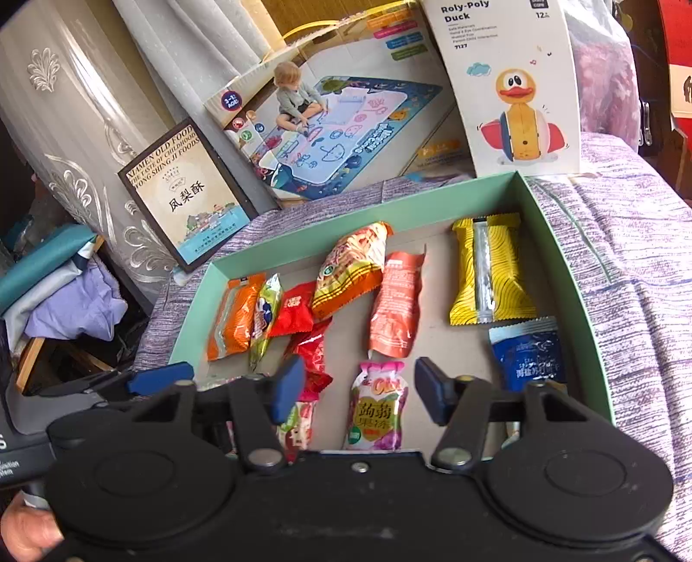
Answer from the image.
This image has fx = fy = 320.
- deeper object, pixel 265,51 vs pixel 283,215: Pixel 283,215.
- depth order pixel 540,70 vs pixel 155,298 - farther: Pixel 155,298.
- farther target (pixel 214,401, pixel 107,279): Pixel 107,279.
